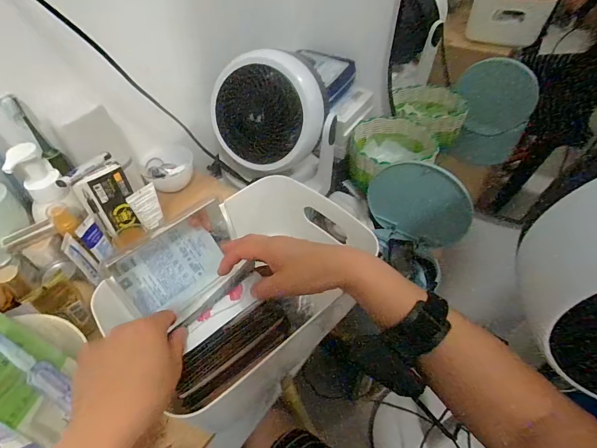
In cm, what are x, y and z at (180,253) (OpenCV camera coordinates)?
(-17.4, 4.3, 51.0)

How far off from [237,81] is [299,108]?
0.379 ft

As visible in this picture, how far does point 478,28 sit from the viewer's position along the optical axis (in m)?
1.091

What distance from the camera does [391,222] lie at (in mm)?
726

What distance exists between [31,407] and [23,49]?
0.425 m

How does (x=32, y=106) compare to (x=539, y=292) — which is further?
(x=539, y=292)

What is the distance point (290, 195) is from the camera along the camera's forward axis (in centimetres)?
50.1

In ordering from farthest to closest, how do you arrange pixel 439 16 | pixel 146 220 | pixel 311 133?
pixel 439 16 → pixel 311 133 → pixel 146 220

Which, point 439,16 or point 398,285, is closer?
point 398,285

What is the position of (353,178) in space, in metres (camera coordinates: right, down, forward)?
(0.123, -0.102, 0.815)

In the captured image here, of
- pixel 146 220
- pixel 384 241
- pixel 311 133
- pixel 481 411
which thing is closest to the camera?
pixel 481 411

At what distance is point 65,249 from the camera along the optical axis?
442mm

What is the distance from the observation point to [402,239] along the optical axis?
0.712 meters

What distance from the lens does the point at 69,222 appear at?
44.8 cm

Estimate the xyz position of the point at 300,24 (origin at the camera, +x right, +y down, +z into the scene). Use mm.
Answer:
(3, -445, 801)

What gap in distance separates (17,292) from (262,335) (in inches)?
11.60

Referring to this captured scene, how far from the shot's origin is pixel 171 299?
1.623ft

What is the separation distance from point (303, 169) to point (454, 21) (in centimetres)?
81.3

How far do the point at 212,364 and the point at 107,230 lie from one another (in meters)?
0.279

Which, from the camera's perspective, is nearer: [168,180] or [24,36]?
[24,36]

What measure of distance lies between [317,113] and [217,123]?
0.600ft

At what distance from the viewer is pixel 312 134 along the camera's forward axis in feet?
1.982

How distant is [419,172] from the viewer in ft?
2.087
